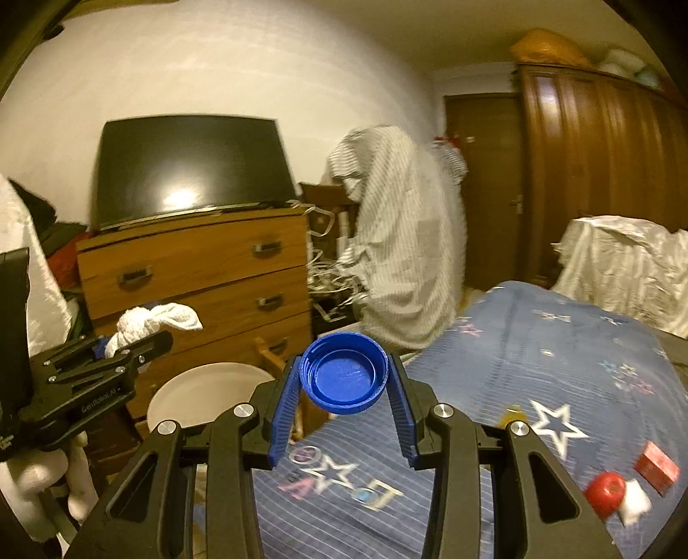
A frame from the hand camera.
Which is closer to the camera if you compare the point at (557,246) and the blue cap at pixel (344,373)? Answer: the blue cap at pixel (344,373)
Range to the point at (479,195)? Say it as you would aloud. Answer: two hundred twelve centimetres
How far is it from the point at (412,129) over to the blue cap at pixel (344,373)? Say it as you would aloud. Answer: two hundred thirty-one centimetres
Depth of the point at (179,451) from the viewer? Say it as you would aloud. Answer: six centimetres
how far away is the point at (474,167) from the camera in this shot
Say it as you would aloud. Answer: two hundred eight centimetres
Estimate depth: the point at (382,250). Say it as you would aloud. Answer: one hundred twenty-six centimetres
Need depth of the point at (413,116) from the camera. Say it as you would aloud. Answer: one hundred eighty-two centimetres
